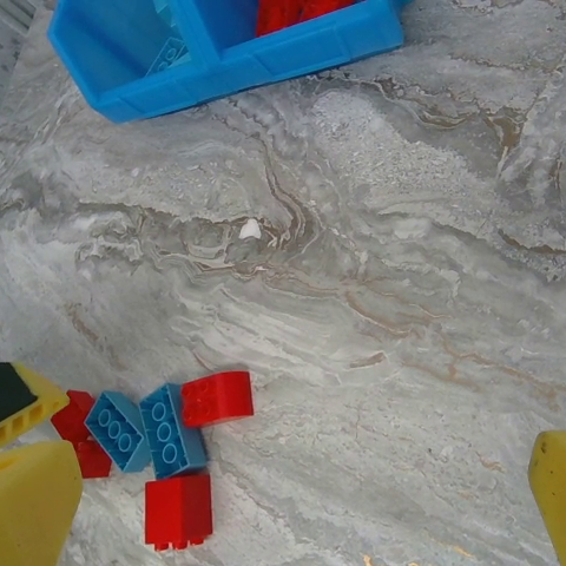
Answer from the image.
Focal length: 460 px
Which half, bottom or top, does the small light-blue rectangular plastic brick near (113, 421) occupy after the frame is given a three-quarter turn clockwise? bottom
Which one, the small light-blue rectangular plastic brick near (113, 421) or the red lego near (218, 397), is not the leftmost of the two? the red lego
